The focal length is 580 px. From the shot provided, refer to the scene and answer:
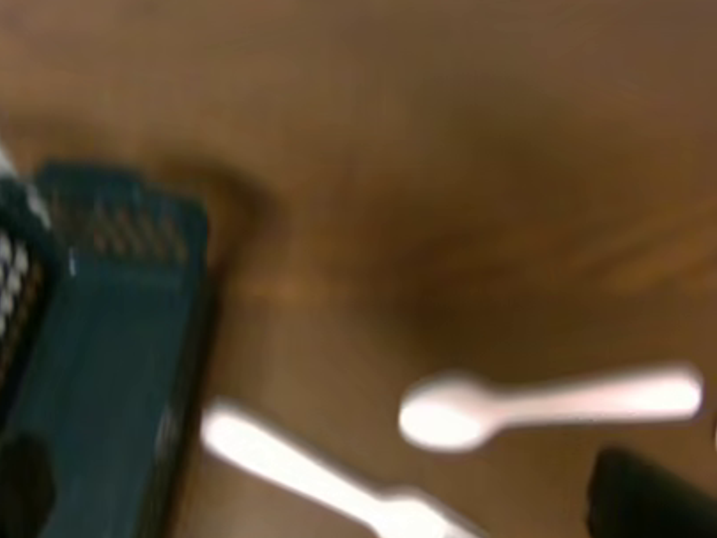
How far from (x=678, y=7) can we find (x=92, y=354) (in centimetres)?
45.3

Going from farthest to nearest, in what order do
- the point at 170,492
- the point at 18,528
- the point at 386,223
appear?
the point at 386,223 → the point at 170,492 → the point at 18,528

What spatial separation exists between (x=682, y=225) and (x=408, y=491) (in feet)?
0.739

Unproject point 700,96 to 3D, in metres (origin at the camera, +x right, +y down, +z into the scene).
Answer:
(0.221, -0.112, 0.389)

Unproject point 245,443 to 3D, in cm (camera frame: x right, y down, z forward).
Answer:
(-6.2, 9.5, 30.9)

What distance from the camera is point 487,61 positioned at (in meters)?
0.400

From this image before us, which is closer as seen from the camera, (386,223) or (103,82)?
(386,223)

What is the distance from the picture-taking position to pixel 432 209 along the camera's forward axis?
0.360 m

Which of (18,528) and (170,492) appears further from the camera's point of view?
(170,492)

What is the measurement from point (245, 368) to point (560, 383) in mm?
174

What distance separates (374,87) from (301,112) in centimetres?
5.2

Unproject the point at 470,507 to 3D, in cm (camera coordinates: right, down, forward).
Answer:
(5.7, 12.2, 29.8)

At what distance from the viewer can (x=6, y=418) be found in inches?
12.17

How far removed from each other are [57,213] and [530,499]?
0.946 feet

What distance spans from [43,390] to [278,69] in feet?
0.846

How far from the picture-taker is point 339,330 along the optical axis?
33.2cm

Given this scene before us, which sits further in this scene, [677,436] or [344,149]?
[344,149]

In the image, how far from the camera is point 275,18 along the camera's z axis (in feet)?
1.365

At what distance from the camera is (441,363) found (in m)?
0.325

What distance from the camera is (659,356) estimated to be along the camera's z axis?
0.327 m

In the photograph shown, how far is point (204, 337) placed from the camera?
12.98 inches

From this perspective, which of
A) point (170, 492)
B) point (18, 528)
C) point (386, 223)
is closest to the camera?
point (18, 528)

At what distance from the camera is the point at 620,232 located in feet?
1.161
